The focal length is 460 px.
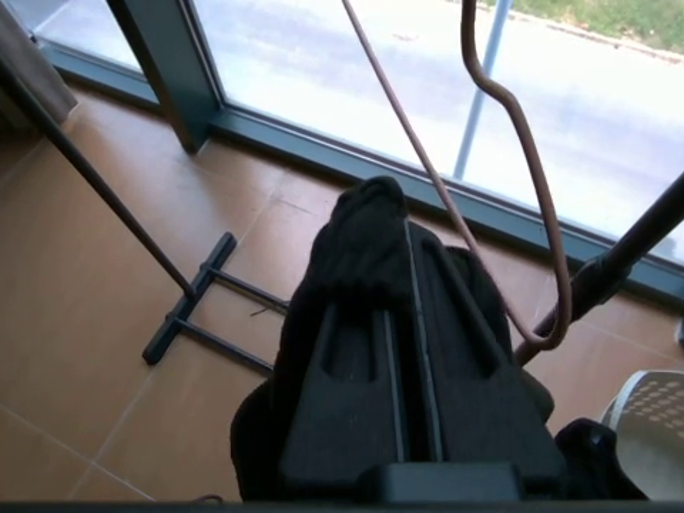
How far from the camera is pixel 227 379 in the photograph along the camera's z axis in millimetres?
1189

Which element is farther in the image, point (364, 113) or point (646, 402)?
point (364, 113)

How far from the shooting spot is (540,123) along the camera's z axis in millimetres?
1096

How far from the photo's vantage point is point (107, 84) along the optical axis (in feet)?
5.73

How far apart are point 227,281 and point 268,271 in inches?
4.69

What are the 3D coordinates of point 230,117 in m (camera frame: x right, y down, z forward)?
(-0.388, -0.484, 1.616)

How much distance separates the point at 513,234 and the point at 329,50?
70.8 cm

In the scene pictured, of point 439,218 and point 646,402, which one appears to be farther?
point 439,218

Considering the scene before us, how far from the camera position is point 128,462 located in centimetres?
110.5

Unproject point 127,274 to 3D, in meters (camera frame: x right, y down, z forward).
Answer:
(-0.628, 0.052, 1.368)

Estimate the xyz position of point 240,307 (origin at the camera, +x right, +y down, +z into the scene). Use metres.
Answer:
(-0.279, 0.140, 1.281)

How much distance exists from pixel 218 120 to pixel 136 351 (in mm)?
825

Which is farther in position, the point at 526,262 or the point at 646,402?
the point at 526,262

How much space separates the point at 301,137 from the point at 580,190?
86.2 cm

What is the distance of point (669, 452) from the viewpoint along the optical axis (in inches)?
38.71

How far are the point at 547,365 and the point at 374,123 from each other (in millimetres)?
836

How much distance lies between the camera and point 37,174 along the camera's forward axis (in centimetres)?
157.1

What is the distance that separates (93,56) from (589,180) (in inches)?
71.14

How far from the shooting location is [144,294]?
52.36 inches

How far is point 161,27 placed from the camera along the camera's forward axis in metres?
1.29

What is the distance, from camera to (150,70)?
4.434 feet
